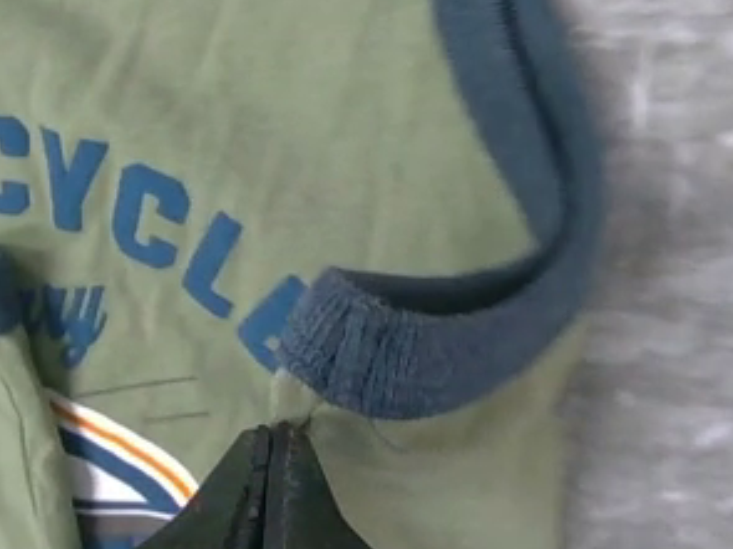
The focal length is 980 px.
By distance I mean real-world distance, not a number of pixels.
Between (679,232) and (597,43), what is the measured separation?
4.4cm

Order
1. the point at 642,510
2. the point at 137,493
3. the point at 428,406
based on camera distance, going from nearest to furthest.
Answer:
the point at 428,406 → the point at 642,510 → the point at 137,493

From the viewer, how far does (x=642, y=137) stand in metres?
0.21

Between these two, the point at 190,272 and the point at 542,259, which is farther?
the point at 190,272

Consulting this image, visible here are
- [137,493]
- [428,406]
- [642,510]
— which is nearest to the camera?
[428,406]

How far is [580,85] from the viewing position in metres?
0.21

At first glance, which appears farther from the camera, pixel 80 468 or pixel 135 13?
pixel 80 468

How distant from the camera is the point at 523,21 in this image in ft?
0.69

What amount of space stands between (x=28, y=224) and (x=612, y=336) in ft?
0.49

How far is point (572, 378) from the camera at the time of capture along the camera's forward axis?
0.738ft

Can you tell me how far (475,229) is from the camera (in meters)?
0.22

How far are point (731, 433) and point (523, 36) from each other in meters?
0.10

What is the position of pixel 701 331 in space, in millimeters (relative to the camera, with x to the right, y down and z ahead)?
(73, 13, 216)

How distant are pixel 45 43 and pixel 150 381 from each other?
3.47 inches

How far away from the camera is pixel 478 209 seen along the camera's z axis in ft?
0.73

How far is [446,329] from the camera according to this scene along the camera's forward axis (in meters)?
0.17

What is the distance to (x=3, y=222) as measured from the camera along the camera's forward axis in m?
0.25

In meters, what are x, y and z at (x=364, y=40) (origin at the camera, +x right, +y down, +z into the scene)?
(-0.001, -0.052, 0.222)

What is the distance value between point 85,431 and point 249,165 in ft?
0.28

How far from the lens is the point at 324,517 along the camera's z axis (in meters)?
0.10

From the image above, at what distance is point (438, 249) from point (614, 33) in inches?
2.32

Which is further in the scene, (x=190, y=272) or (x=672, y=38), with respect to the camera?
(x=190, y=272)

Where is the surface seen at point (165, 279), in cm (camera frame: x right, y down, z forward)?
(-5.0, 0.1, 24.1)
